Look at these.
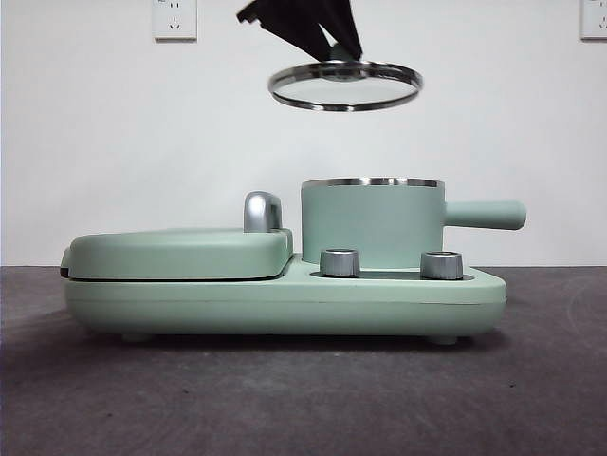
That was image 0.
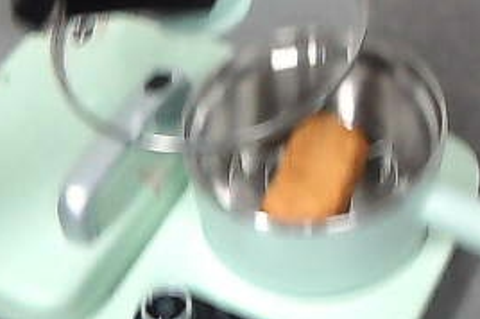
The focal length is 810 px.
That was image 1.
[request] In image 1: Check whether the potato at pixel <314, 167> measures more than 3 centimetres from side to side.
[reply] Yes.
